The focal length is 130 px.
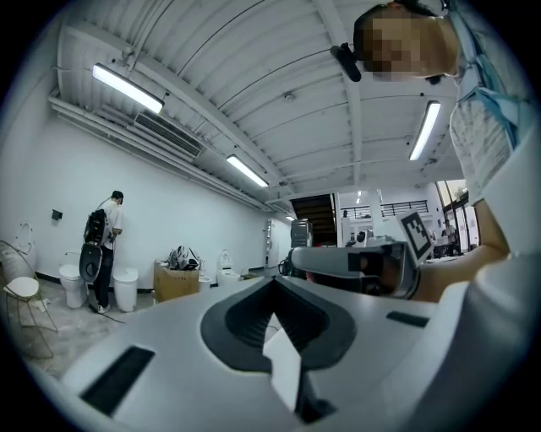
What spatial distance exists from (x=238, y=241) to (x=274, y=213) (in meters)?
2.25

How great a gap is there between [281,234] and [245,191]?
287.6 centimetres

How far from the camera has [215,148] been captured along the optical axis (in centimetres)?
221.9

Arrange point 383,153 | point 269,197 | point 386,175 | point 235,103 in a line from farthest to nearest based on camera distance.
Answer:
point 269,197 → point 386,175 → point 383,153 → point 235,103

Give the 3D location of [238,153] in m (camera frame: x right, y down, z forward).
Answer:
(-0.656, -1.239, 2.395)

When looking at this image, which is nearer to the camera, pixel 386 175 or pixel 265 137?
pixel 265 137

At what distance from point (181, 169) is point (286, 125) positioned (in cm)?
236.6

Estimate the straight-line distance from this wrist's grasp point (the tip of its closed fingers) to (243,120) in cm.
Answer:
218.9

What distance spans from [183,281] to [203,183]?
7.267 ft

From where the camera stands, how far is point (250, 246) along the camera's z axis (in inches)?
170.11

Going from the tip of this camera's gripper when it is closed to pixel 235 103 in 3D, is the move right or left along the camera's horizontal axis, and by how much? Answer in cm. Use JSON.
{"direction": "left", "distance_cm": 49.3}

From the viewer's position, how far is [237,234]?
3.81 meters

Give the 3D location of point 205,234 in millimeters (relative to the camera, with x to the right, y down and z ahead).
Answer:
(-1596, 490, 2896)

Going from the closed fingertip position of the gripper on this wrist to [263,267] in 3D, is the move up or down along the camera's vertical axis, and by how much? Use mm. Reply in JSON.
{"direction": "down", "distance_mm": 2052}

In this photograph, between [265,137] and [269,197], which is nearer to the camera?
[265,137]

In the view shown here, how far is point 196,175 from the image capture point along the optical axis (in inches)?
96.96

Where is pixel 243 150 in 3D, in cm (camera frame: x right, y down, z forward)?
(-55.0, -126.0, 230.2)

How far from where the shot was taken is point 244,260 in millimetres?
3982

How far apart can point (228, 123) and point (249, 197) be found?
2329 mm

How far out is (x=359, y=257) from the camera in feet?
0.38

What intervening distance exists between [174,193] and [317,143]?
9.828 feet

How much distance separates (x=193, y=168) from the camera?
2.30 metres

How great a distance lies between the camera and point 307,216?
14.702 ft

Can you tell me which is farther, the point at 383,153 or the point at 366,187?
the point at 366,187

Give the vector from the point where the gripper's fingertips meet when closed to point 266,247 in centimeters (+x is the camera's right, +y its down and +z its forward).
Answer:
(-19.6, 129.4, 502.9)

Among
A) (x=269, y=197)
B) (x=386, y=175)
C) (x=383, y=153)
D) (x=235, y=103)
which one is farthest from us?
(x=269, y=197)

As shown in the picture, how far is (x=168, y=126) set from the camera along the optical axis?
1524 mm
